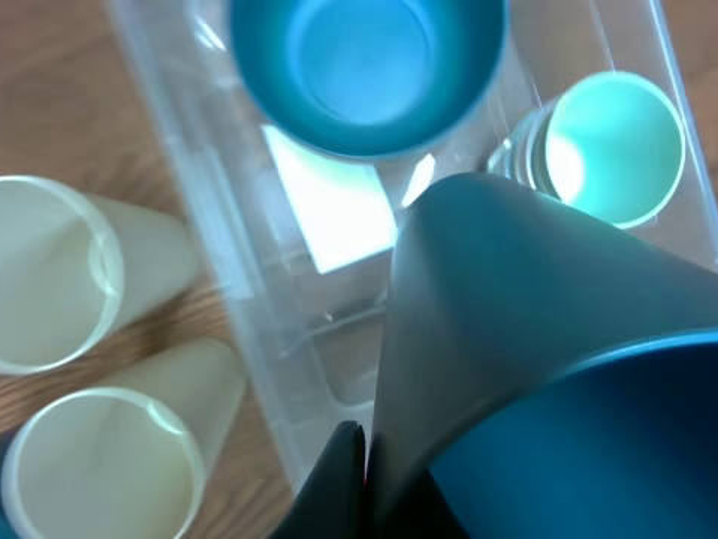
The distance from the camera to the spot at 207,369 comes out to 329 mm.
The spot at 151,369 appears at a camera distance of 290 mm.
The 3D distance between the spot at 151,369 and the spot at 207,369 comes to 45 mm.
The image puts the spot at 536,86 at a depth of 391 mm.
